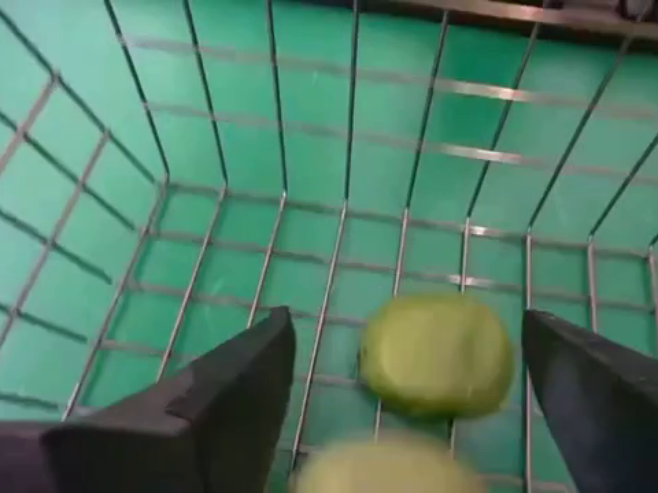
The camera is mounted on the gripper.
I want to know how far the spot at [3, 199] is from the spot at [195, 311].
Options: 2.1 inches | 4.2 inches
4.2 inches
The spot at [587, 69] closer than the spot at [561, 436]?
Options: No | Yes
No
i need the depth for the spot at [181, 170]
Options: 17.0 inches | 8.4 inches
8.4 inches
